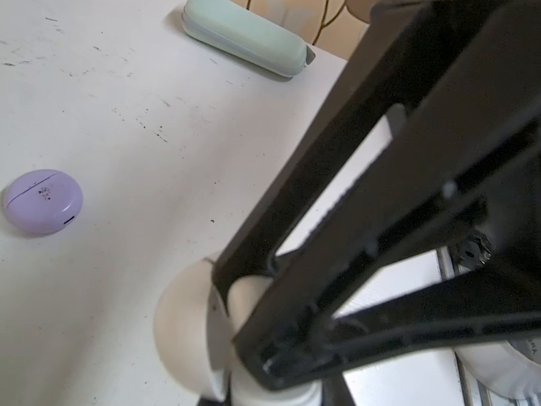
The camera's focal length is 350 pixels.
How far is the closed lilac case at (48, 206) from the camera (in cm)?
25.6
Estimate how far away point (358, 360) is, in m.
0.07
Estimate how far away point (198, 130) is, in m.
0.39
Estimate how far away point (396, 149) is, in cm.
6.3
